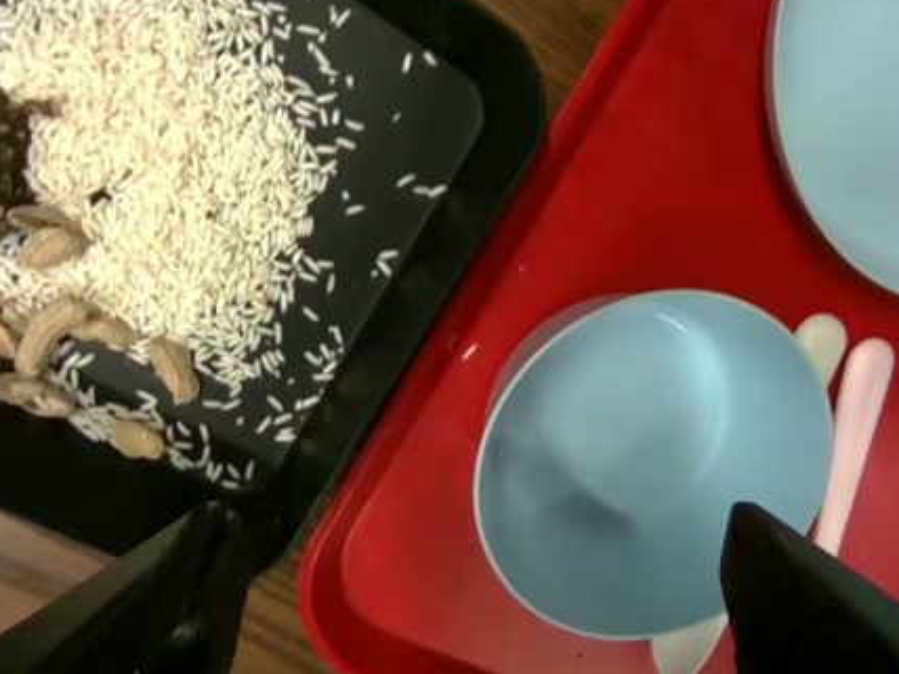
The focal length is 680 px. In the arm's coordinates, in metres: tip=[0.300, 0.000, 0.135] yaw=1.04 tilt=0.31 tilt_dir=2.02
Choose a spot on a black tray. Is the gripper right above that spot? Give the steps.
Black tray: at (442, 129)
Going straight down, the gripper lands at: (417, 337)
Gap right in the picture ≈ 0.011 m
Gap up in the picture ≈ 0.062 m
Picture right, in the arm's axes = (cos(yaw), sin(yaw)) = (cos(1.04), sin(1.04)) = (0.506, 0.862)
Picture up, in the arm's axes = (-sin(yaw), cos(yaw)) = (-0.862, 0.506)
Move = gap right × picture right + gap up × picture up = 0.011 × (0.506, 0.862) + 0.062 × (-0.862, 0.506) = (-0.048, 0.041) m
Target = tip + move = (0.300, 0.000) + (-0.048, 0.041) = (0.252, 0.041) m
Length of the move = √((-0.048)² + 0.041²) = 0.063 m
Lined up (within 0.02 m)? 0.063 ≥ 0.02, so no
